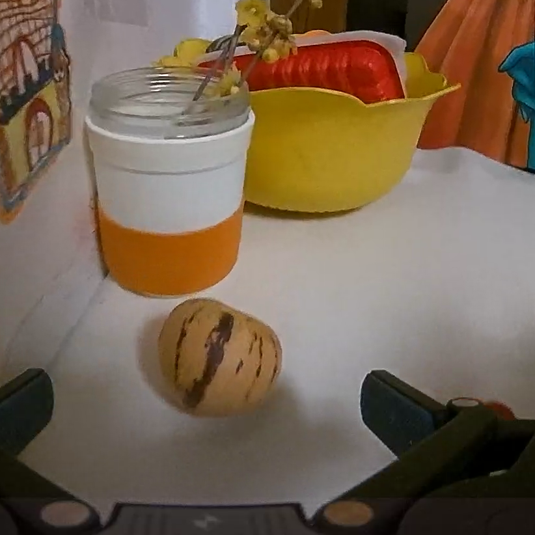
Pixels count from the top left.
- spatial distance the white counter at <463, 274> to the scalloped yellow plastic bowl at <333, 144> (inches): 4.6
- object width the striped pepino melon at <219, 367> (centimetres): 4.8
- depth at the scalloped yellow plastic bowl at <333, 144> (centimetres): 26.9
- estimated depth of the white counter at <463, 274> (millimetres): 276
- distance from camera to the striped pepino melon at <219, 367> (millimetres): 167
